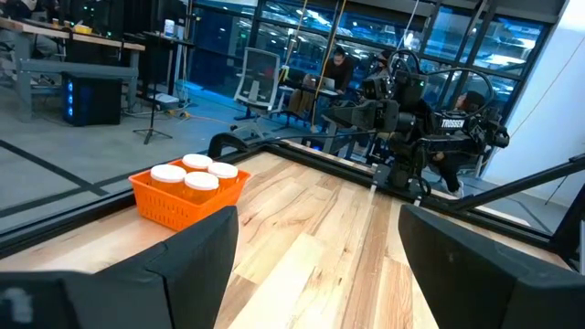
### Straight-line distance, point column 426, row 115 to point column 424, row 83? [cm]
roughly 7.7 centimetres

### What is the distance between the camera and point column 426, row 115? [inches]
Depth: 25.6 inches.

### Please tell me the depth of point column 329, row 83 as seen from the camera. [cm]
It's roughly 366.9 centimetres from the lens.

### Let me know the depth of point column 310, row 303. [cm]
I'd estimate 33.4 centimetres.

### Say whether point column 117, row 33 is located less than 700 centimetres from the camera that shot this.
yes

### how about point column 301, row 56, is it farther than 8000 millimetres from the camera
no

